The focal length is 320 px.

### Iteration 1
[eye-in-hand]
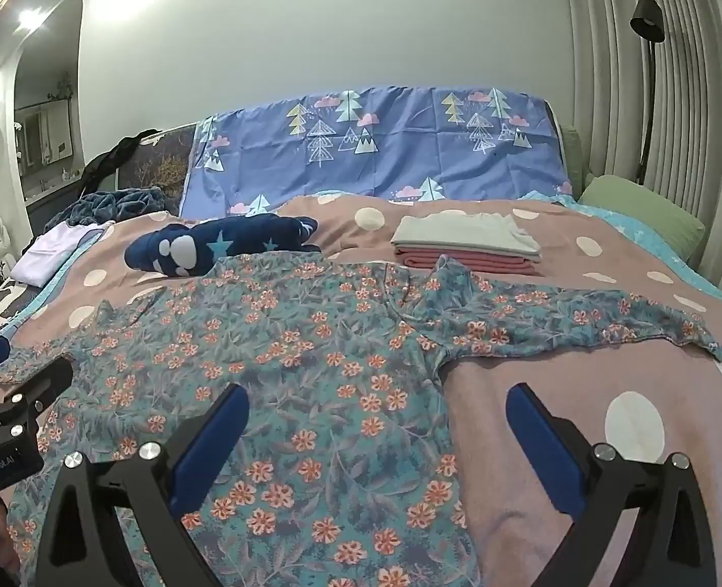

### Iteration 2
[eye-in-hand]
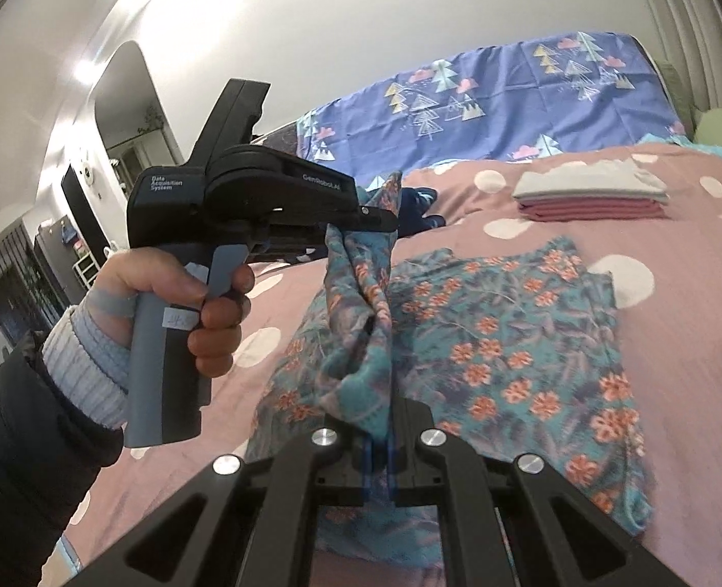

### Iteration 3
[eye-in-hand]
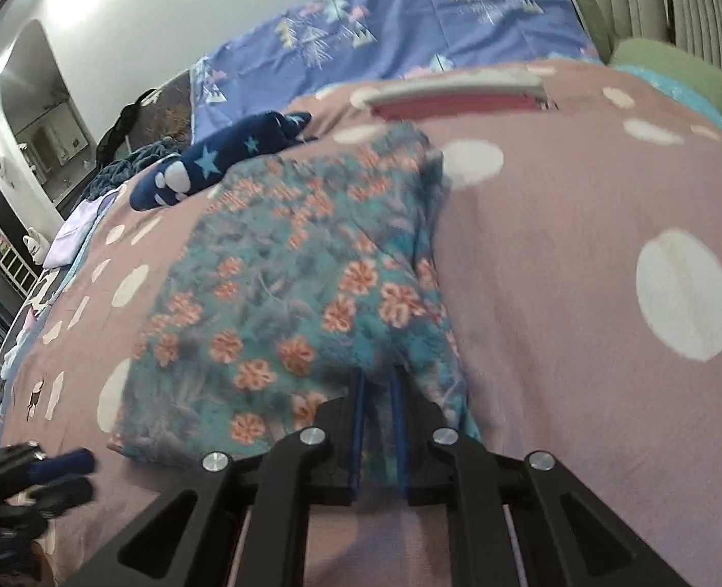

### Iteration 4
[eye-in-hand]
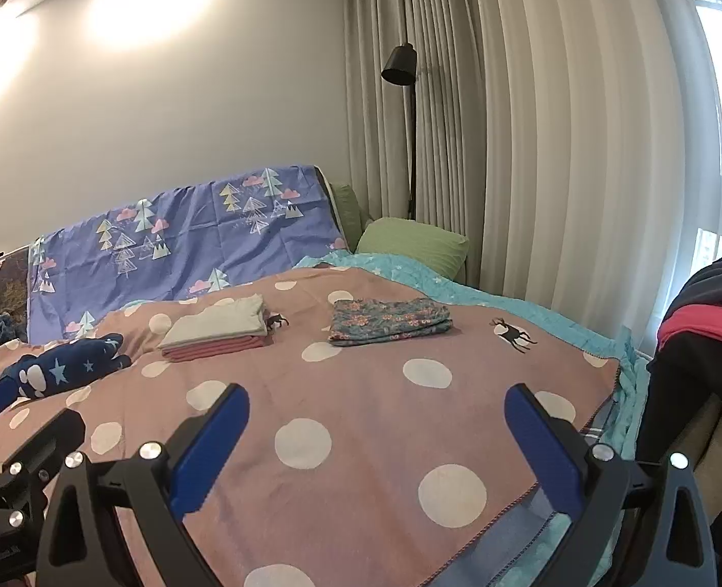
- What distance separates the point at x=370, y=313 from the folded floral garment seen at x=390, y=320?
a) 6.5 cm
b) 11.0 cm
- a
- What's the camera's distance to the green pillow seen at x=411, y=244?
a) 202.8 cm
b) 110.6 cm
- b
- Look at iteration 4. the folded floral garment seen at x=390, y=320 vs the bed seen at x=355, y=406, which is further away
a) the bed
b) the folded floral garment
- b
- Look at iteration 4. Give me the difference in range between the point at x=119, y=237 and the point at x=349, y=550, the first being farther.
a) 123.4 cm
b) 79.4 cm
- b
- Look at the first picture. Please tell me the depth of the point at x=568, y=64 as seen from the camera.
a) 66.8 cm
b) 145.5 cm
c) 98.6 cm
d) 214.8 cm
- c
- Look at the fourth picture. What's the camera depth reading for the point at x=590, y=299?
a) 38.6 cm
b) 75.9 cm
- b
